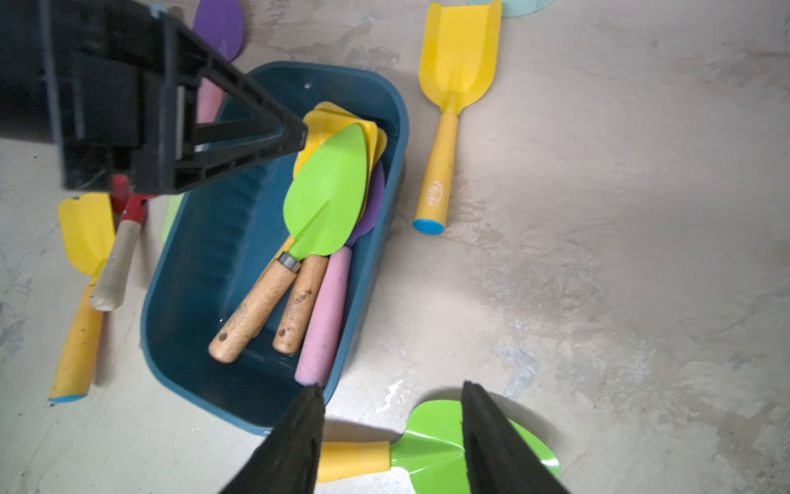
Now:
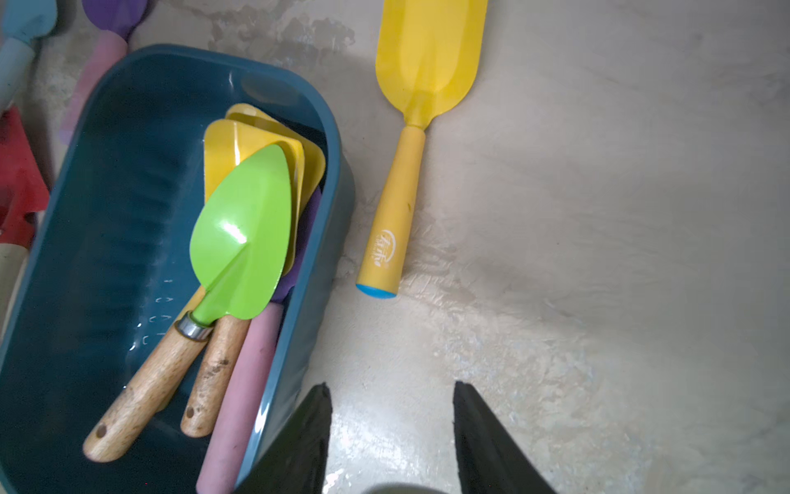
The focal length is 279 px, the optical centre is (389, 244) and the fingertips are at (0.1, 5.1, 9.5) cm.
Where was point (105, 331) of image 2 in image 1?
[212, 276]
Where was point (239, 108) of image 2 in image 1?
[324, 104]
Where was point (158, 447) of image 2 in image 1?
[249, 369]
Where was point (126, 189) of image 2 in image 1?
[237, 169]
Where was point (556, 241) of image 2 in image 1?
[563, 190]
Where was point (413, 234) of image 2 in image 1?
[452, 193]
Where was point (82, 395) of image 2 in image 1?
[195, 324]
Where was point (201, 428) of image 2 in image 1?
[290, 345]
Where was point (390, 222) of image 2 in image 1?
[438, 176]
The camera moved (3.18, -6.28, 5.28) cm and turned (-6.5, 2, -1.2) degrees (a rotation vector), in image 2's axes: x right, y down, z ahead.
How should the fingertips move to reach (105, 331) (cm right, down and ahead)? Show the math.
Same point in image 1: (212, 276)
Lens distortion: small
With the camera's turn undone = (212, 276) rotated by (6.5, -2, 1.2) degrees = (199, 241)
Parallax in x = 199 - 105 = 94 px
Pixels from centre = 199 - 389 = -190 px
Depth = (focal length · move right - pixels from centre · move ahead) / parallax = (279 · 3.18 - (-190) · 5.28) / 94 = (887.22 - (-1003.2)) / 94 = 1890.42 / 94 = 20.1 cm
Right of the camera ≈ -20.6 cm
Down from the camera ≈ 5.9 cm
From the fingertips = (right, down, depth) - fingertips = (-20.6, 5.9, 20.1) - (0.1, 5.1, 9.5) = (-20.7, 0.8, 10.6) cm
Between the fingers? no
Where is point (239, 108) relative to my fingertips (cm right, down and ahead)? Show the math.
Same point in image 1: (324, 104)
Lens distortion: small
With the camera's turn undone = (324, 104) rotated by (6.5, -2, 1.2) degrees = (312, 59)
Parallax in x = 312 - 239 = 73 px
Pixels from centre = 312 - 389 = -77 px
Depth = (focal length · move right - pixels from centre · move ahead) / parallax = (279 · 3.18 - (-77) · 5.28) / 73 = (887.22 - (-406.56)) / 73 = 1293.78 / 73 = 17.7 cm
Right of the camera ≈ -9.6 cm
Down from the camera ≈ -8.1 cm
From the fingertips = (right, down, depth) - fingertips = (-9.6, -8.1, 17.7) - (0.1, 5.1, 9.5) = (-9.7, -13.2, 8.2) cm
Between the fingers? no
